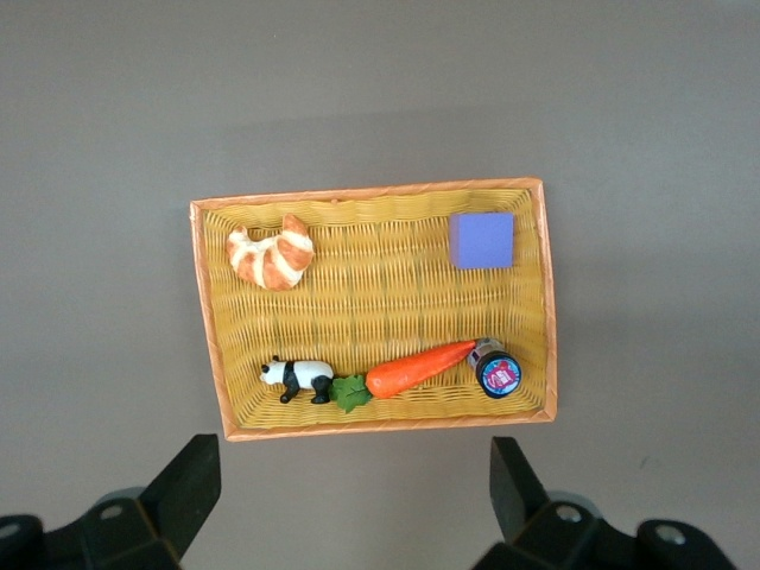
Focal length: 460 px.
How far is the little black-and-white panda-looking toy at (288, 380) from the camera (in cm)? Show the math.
Real size ~ 8.8 cm
Edge pixels: (260, 377), (331, 385)
Size in pixels = sqrt((331 - 260)**2 + (385 - 377)**2) = 71 px
Distance from the camera = focal length * real size / size in pixels = 460 * 8.8 / 71 = 57.0 cm
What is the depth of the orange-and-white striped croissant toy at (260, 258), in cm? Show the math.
Real size ~ 9.7 cm
Edge pixels: (232, 266), (312, 245)
Size in pixels = sqrt((312 - 232)**2 + (266 - 245)**2) = 83 px
Distance from the camera = focal length * real size / size in pixels = 460 * 9.7 / 83 = 53.8 cm
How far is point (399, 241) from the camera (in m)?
0.573
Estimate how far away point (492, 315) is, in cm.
58.1
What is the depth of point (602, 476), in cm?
61.4
